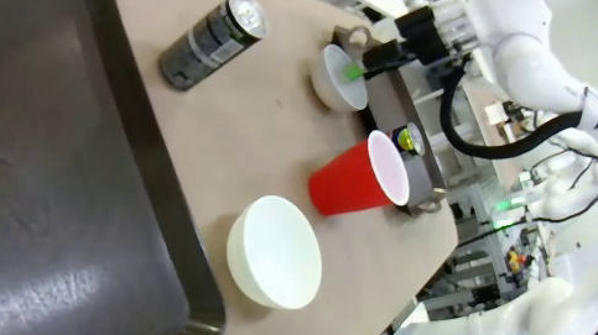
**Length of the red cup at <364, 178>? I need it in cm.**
12.8

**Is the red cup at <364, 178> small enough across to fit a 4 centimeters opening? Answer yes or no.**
No

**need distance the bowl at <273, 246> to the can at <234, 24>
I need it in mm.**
212

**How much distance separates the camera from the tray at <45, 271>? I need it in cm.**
29.0

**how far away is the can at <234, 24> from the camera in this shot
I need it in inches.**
14.6

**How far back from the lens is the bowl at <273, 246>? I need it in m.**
0.434

